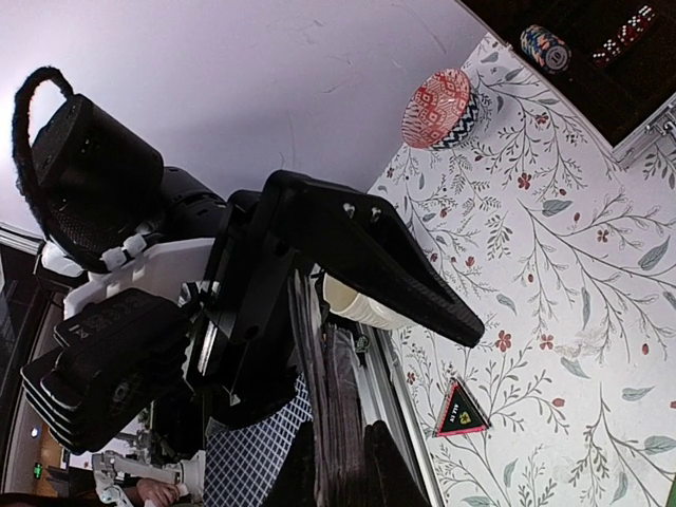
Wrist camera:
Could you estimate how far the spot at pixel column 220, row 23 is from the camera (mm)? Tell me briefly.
The range from the camera to the spot at pixel column 220, row 23 is 423 mm.
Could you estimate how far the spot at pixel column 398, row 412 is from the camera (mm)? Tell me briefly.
The range from the camera to the spot at pixel column 398, row 412 is 393 mm.
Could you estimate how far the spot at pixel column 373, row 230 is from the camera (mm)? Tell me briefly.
The range from the camera to the spot at pixel column 373, row 230 is 148 mm.
